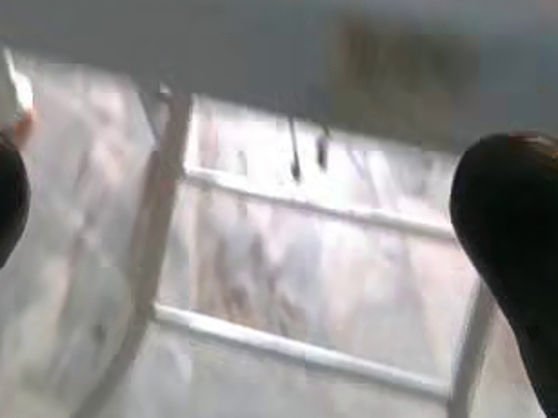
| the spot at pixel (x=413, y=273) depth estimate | 41.0 in. |
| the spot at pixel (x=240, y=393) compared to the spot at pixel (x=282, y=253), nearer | The spot at pixel (x=240, y=393). |
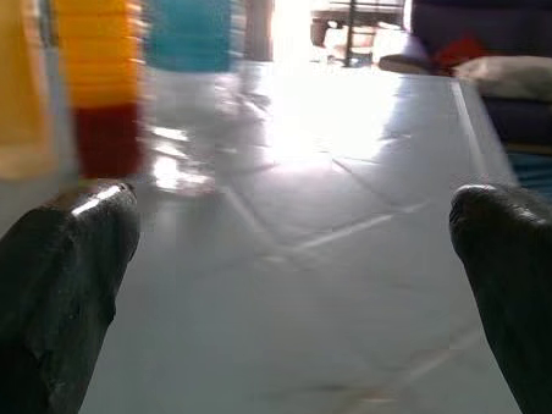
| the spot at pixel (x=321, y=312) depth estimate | 9.7 in. |
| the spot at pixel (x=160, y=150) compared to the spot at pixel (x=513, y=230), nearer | The spot at pixel (x=513, y=230). |
